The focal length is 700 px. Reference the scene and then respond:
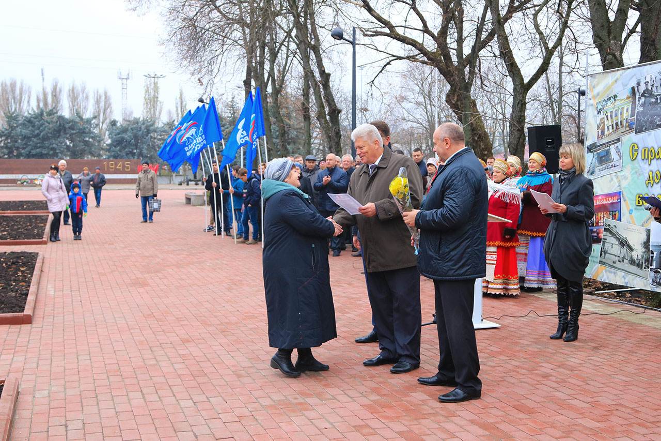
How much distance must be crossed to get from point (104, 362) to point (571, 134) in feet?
128

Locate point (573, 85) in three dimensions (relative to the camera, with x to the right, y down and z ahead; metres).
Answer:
(11.52, -6.41, 33.28)

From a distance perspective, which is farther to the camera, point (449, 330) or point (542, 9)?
point (542, 9)

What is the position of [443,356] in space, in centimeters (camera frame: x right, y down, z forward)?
(93, 111, 574)

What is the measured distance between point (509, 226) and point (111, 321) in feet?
17.7

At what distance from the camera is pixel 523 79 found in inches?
611

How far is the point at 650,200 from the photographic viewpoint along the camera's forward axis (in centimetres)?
646

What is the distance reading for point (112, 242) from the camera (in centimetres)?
1703

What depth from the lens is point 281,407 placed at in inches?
209

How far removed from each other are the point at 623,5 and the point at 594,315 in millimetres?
5648

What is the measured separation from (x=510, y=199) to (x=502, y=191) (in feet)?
0.50

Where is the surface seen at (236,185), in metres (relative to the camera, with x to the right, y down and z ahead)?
(-2.39, -0.90, 17.91)

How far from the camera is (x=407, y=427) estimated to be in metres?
4.83

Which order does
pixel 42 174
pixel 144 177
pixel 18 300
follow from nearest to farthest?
pixel 18 300
pixel 144 177
pixel 42 174

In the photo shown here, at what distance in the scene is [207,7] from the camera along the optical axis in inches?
987

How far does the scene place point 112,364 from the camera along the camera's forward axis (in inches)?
257

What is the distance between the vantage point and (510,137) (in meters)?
16.6

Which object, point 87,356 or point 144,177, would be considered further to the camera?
point 144,177

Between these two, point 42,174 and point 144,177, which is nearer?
point 144,177

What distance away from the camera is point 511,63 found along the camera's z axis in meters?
15.0

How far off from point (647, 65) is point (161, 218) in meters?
19.0

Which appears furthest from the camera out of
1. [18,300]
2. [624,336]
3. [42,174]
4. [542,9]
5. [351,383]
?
[42,174]

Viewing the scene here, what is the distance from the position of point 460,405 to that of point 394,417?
0.60 metres
